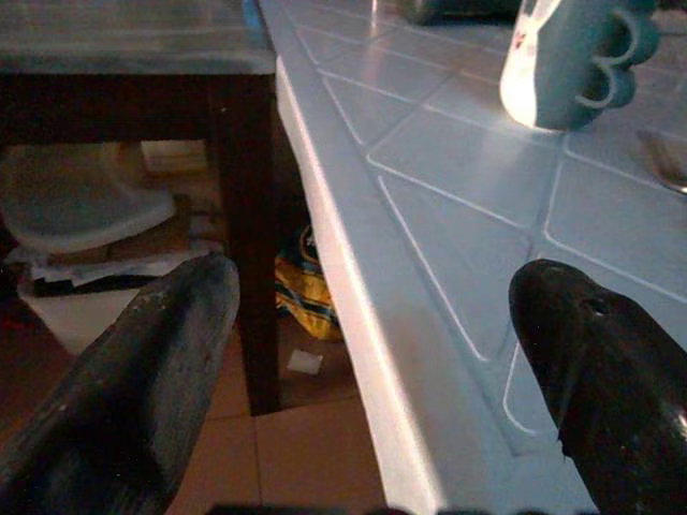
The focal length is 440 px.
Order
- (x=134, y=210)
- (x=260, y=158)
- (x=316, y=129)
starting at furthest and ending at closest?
(x=134, y=210) > (x=260, y=158) > (x=316, y=129)

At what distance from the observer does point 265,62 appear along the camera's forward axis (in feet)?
1.27

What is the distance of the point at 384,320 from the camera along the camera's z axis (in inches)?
6.47

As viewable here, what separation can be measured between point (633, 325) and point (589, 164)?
236 mm

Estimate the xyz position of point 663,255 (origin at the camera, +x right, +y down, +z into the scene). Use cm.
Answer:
(14.9, -0.1, 20.7)

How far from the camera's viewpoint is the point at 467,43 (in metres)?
0.46

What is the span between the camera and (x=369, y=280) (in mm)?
180

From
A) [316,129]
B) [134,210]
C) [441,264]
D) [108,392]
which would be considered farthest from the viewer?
[134,210]

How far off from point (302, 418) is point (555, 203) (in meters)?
0.76

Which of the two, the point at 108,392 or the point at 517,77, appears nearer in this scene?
the point at 108,392

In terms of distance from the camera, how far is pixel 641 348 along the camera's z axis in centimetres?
6.6

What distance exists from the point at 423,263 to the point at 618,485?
0.410 feet

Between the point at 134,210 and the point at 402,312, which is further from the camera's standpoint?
the point at 134,210

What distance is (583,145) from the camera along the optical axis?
0.957 ft

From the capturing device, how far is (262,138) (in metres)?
0.44

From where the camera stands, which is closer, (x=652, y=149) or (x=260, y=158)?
(x=652, y=149)

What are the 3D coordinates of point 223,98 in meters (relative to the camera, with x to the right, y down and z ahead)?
(-0.115, -0.147, 0.399)

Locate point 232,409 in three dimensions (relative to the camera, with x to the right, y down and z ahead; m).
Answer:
(-0.233, 0.302, 0.874)

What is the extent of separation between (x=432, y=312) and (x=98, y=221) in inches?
32.15

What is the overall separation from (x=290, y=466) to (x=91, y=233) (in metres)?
0.56

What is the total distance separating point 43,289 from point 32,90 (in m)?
0.58

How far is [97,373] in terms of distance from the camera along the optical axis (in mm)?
61

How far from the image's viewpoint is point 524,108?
0.30 metres
